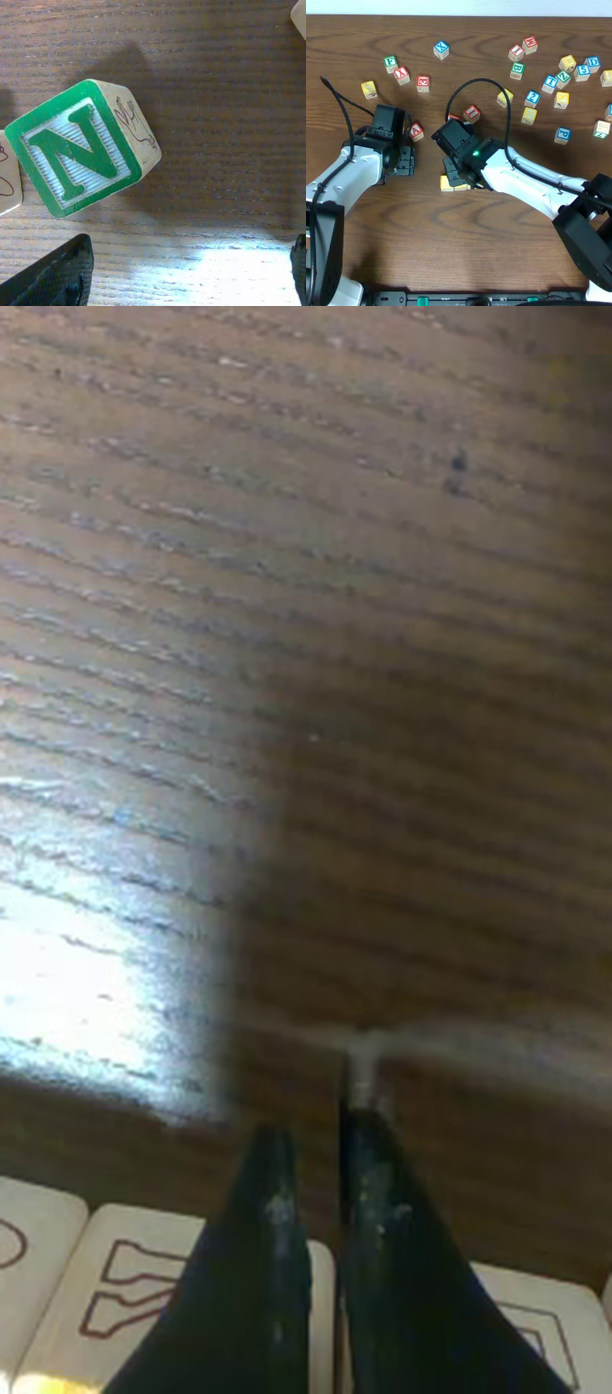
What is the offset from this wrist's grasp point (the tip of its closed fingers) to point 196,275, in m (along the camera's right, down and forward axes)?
(0.005, 0.014, 0.013)

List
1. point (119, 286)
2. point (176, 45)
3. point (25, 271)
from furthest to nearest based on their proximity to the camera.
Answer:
point (119, 286)
point (176, 45)
point (25, 271)

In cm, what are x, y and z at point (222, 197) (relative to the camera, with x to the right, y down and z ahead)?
(2.6, 1.7, 10.0)

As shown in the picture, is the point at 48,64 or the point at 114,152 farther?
the point at 48,64

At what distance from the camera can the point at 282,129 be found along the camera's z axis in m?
0.09

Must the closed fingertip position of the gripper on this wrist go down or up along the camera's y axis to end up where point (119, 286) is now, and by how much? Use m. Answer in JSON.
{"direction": "down", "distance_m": 0.021}

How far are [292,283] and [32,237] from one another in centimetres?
10.5

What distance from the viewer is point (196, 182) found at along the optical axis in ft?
0.33

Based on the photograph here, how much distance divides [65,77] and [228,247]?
0.09 m

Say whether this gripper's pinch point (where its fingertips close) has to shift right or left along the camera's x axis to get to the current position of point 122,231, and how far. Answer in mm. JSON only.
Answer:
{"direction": "left", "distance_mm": 24}

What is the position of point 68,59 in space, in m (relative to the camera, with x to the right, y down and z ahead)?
(-0.030, -0.034, 0.104)

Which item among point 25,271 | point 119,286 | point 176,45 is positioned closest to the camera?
point 25,271

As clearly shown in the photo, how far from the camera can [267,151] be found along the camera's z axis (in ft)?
0.31

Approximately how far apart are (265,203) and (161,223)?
40mm

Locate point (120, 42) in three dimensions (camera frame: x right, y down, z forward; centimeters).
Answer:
(-1.1, -3.9, 9.9)

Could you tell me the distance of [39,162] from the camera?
0.08 meters

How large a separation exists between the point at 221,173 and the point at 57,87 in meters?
0.07

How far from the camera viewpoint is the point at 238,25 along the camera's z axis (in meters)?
0.09

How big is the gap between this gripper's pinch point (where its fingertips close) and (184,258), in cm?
1.5

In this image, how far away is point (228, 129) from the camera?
0.314 feet

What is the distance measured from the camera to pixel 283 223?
0.10 metres

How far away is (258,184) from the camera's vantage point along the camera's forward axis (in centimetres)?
9.7

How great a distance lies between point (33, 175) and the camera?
78 millimetres

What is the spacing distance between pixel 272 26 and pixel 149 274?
0.336 feet

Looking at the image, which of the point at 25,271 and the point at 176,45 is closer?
the point at 25,271

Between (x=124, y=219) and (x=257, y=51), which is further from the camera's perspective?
(x=124, y=219)

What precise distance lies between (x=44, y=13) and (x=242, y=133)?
0.08 meters
